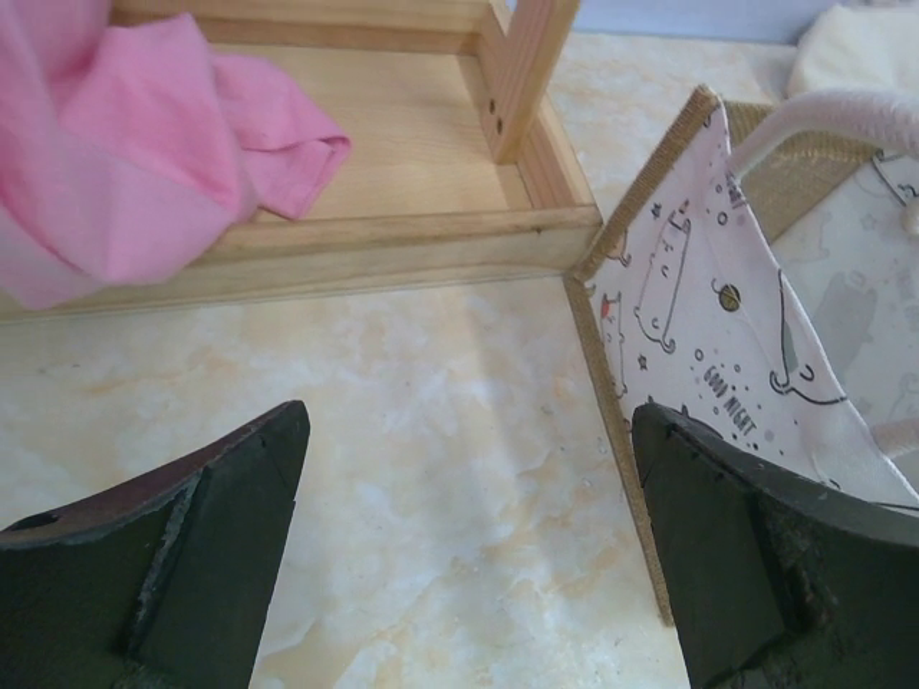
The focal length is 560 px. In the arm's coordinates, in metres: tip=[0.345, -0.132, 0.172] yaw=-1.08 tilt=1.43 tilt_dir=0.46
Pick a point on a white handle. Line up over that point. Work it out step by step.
White handle: at (879, 118)
Spot straight below the gripper: (408, 545)
Offset right in the image ≈ 0.087 m
Offset up in the image ≈ 0.057 m
Image right, in the arm's axes = (cos(yaw), sin(yaw)) = (cos(-1.08), sin(-1.08)) = (0.471, -0.882)
Image up, in the arm's axes = (-sin(yaw), cos(yaw)) = (0.882, 0.471)
Move = offset right · image right + offset up · image up = 0.087 · (0.471, -0.882) + 0.057 · (0.882, 0.471) = (0.091, -0.050) m
Goal = tip + move = (0.345, -0.132) + (0.091, -0.050) = (0.436, -0.182) m
Distance to move = √(0.091² + (-0.050)²) = 0.104 m
Already lined up (within 0.02 m)? 0.104 ≥ 0.02, so no
